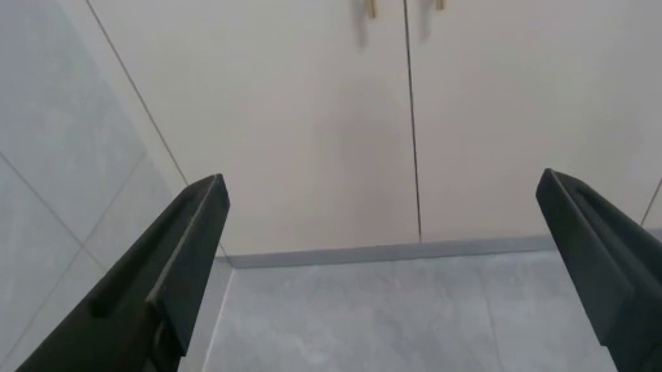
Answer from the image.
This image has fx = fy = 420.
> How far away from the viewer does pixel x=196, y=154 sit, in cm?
Somewhere near 73.4 cm.
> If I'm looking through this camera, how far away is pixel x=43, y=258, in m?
About 0.525 m from the camera.
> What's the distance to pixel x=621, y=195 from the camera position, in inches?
Roughly 28.1 in.
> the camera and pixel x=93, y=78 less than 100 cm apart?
Yes
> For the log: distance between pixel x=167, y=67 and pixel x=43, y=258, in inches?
12.0 in
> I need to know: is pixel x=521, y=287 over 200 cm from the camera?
No
